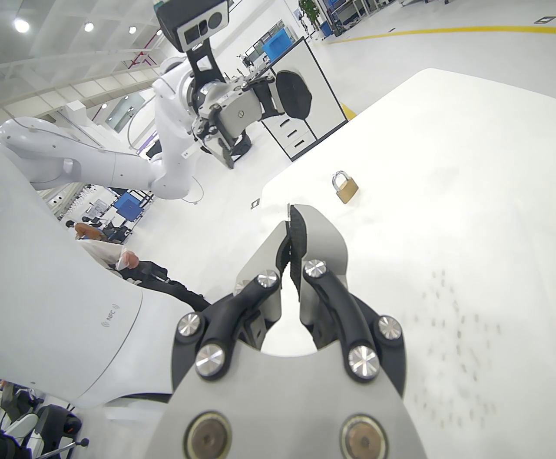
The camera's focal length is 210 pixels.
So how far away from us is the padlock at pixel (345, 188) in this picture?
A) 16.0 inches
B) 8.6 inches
A)
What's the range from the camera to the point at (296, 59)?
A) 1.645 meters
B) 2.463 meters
A)
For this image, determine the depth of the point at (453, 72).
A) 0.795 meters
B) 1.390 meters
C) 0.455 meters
C)
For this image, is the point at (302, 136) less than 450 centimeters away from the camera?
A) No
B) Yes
B)
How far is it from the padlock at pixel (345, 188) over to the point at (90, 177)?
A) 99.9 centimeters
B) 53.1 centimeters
B)
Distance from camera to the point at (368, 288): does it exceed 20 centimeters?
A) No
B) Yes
B)
